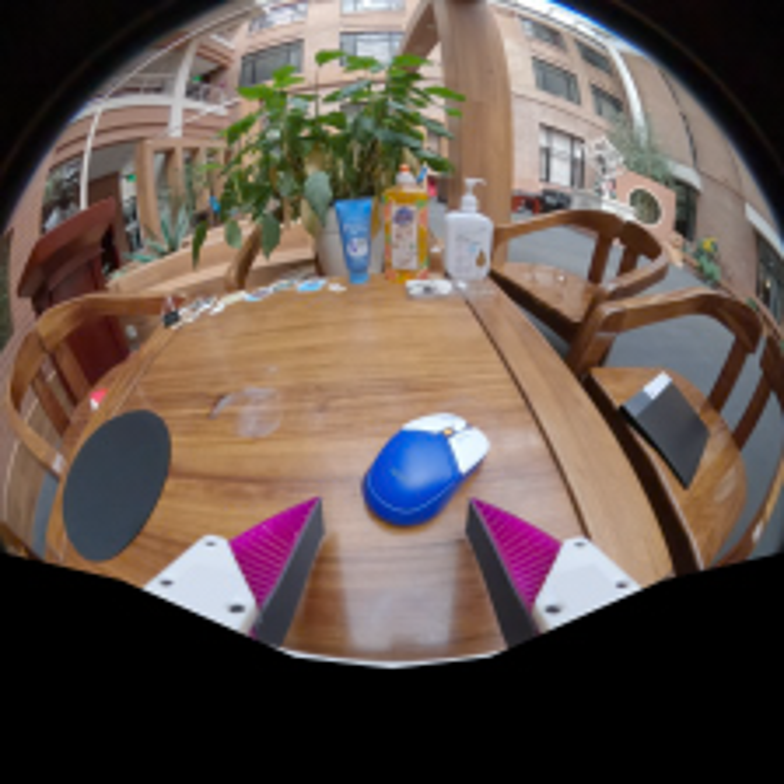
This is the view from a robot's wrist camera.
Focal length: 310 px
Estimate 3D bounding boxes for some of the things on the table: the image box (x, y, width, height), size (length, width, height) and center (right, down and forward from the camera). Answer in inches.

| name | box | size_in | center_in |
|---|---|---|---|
| blue and white computer mouse | [364, 413, 126, 112] | [3.9, 2.1, 1.6] | [1.0, 2.1, 8.4] |

